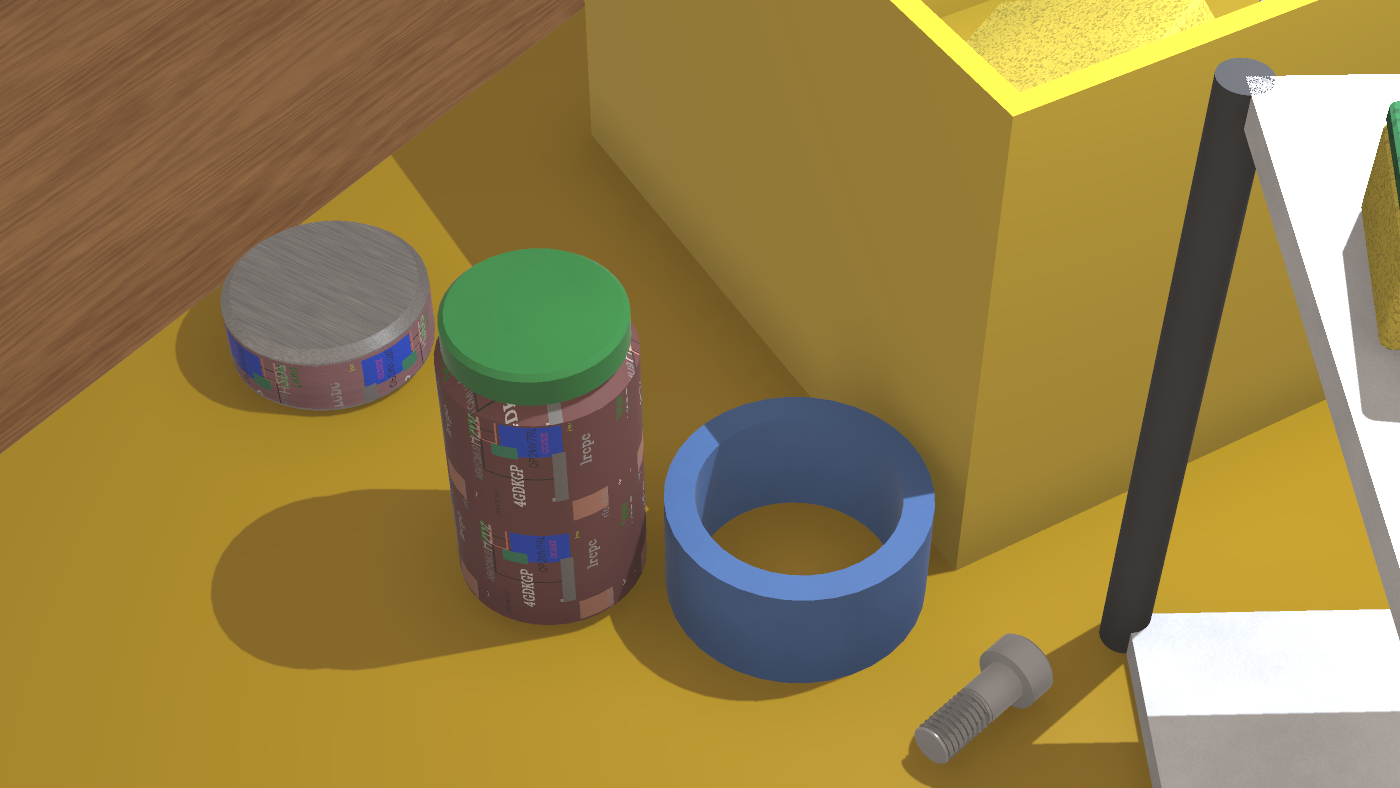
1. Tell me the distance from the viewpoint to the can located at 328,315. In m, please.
0.879
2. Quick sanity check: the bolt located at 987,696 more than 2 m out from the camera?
No
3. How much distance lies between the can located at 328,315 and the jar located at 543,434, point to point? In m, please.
0.182
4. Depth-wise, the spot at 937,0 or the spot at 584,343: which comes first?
spot at 584,343
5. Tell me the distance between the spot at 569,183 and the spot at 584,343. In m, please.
0.273
